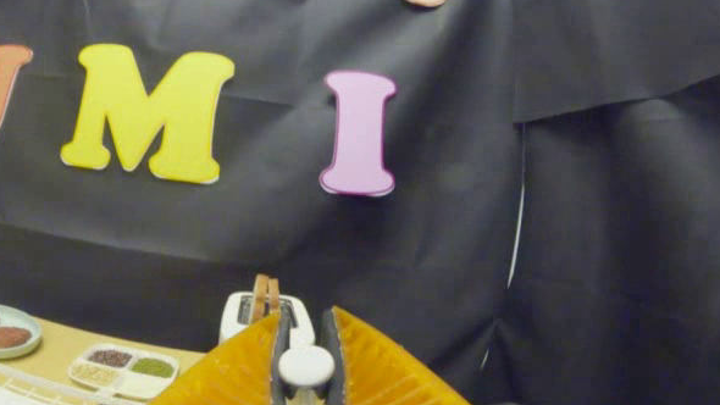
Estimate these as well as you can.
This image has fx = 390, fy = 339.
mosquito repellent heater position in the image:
No mosquito repellent heater visible.
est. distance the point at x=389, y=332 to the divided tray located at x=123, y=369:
578 mm.
